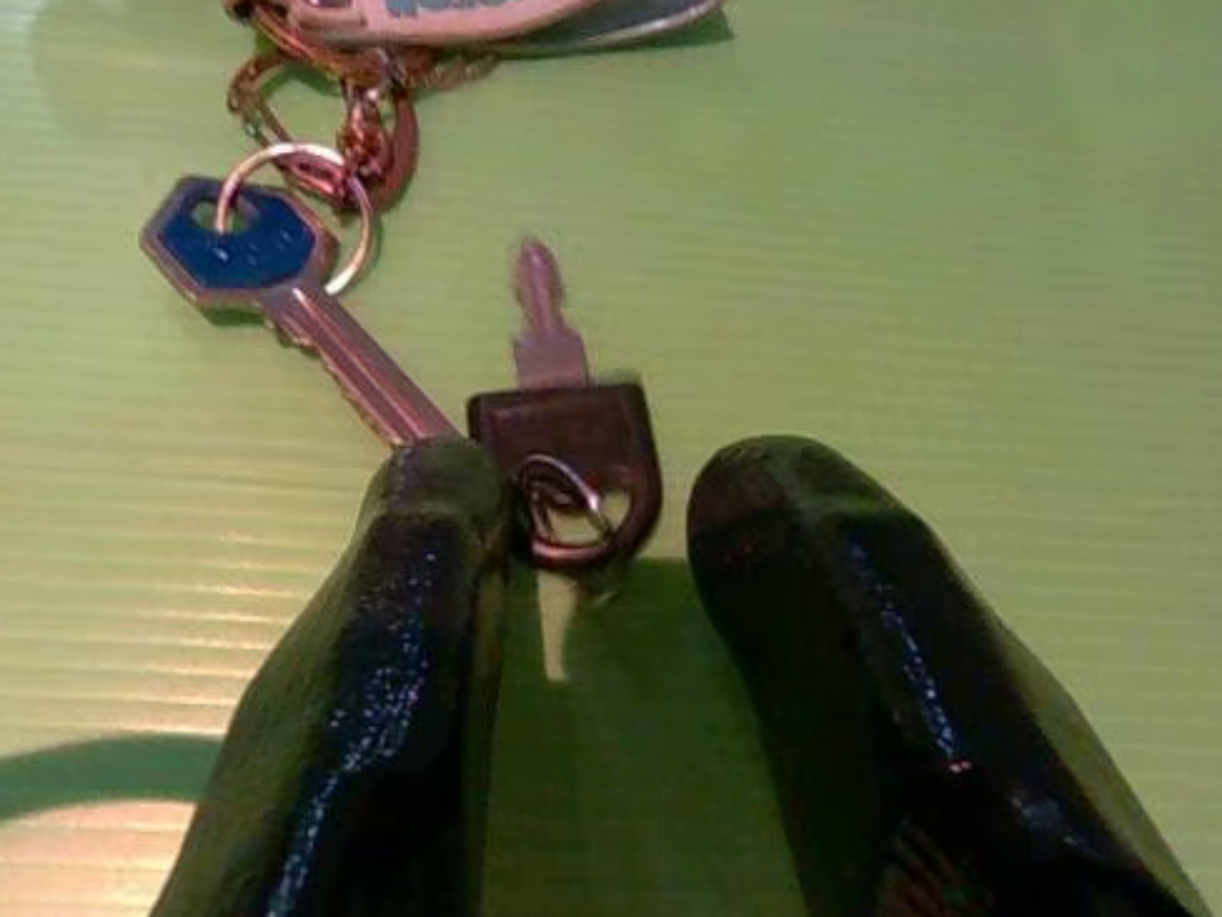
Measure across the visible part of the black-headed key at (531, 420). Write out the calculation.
Physical size ≈ 1.7 cm
Opposite edges: (485, 444), (613, 380)
Size in pixels = √((613 - 485)² + (444 - 380)²) = 143 px
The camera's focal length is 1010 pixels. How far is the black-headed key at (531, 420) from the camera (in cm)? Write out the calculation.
Distance from the camera = focal length · physical size / size in pixels = 1010 · 1.7 / 143 = 12.0 cm
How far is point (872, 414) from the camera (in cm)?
12.5
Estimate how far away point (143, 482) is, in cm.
11.2
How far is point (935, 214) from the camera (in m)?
0.14
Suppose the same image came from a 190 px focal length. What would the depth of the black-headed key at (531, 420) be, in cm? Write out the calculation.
Distance from the camera = focal length · physical size / size in pixels = 190 · 1.7 / 143 = 2.3 cm
